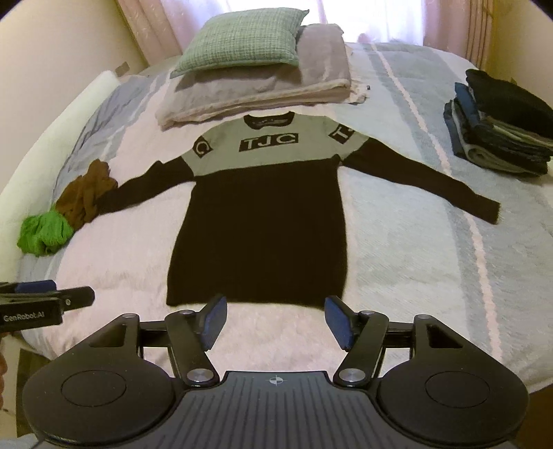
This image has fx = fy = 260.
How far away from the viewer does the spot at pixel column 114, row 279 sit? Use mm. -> about 537 millimeters
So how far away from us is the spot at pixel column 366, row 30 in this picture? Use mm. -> about 1216 millimeters
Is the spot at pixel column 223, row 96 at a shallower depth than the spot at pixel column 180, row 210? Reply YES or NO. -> NO
